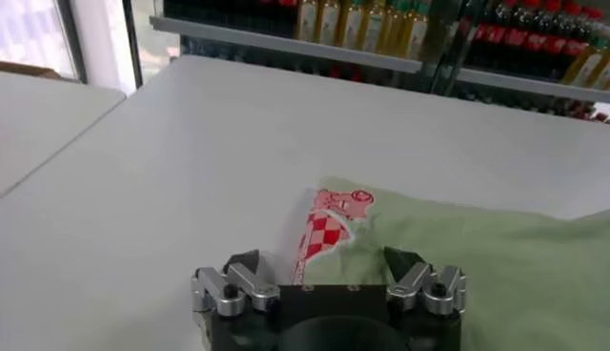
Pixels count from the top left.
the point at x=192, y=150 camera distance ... 33.5 centimeters
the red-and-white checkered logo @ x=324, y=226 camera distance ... 25.1 centimeters
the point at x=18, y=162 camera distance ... 27.8 centimeters
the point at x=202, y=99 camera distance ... 43.0 centimeters
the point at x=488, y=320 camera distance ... 21.5 centimeters
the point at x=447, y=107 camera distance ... 54.8 centimeters
